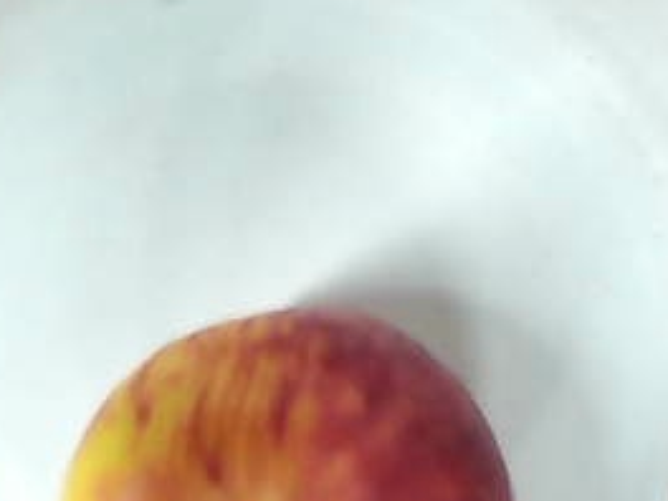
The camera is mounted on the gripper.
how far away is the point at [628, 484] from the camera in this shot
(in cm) 20.7 cm
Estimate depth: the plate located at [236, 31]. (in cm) 21.7 cm
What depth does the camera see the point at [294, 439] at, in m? 0.157 m
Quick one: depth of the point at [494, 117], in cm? 21.1 cm
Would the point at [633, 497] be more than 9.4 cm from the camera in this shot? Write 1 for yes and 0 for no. 1
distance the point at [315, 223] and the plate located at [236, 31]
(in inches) 1.6 in
